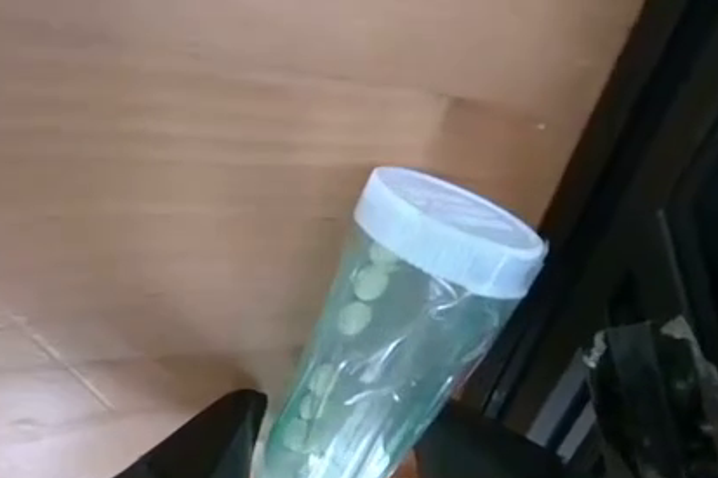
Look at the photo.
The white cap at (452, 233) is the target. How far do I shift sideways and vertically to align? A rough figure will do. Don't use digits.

one centimetre right and four centimetres up

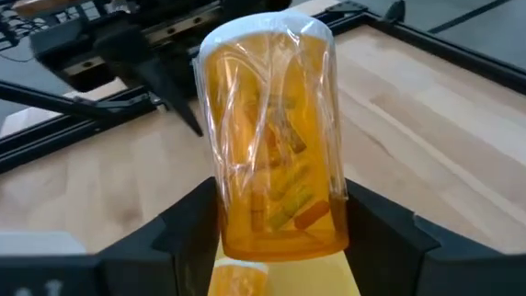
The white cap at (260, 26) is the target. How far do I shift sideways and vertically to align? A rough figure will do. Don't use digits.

one centimetre left and six centimetres up

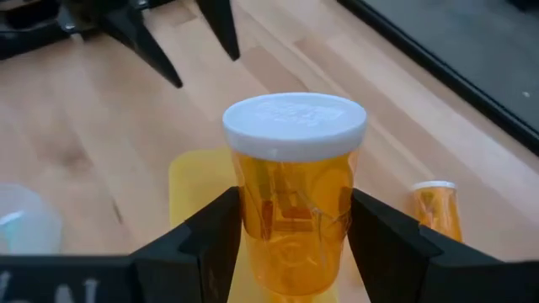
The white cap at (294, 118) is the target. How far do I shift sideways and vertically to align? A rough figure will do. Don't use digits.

zero centimetres left and three centimetres up

